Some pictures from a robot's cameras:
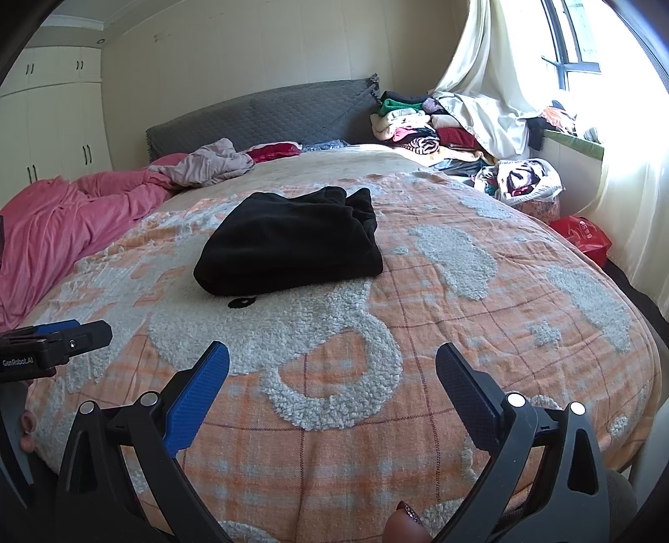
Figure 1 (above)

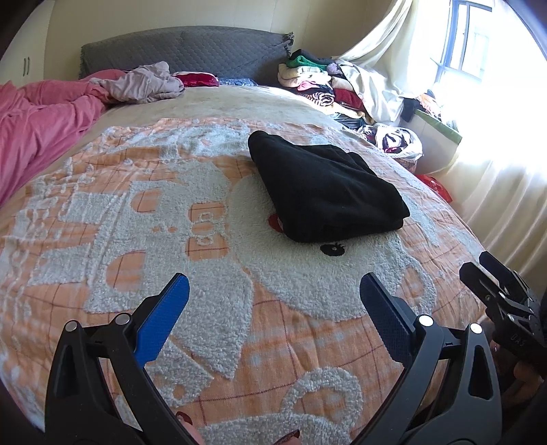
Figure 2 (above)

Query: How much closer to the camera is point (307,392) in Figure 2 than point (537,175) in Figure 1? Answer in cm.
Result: 87.8 cm
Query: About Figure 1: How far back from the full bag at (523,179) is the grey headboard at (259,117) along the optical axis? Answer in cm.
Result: 75.7 cm
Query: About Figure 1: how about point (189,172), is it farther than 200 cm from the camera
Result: No
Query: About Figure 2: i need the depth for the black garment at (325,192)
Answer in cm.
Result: 24.8 cm
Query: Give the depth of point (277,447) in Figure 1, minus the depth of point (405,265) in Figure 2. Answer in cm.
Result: -11.9 cm
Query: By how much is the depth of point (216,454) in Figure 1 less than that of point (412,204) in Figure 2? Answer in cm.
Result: 26.8 cm
